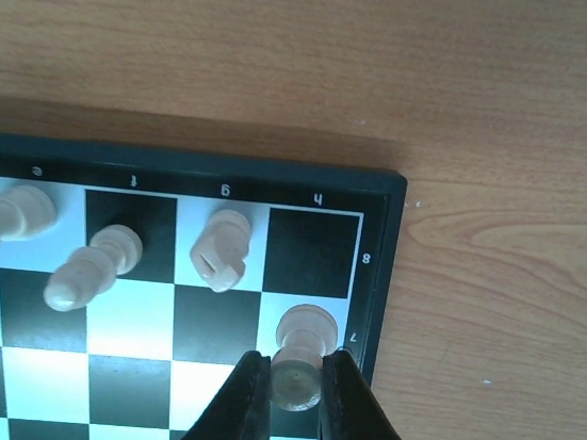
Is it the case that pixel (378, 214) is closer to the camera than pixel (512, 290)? yes
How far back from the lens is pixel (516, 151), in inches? 6.2
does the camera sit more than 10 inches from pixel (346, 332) no
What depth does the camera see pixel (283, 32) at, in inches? 5.8
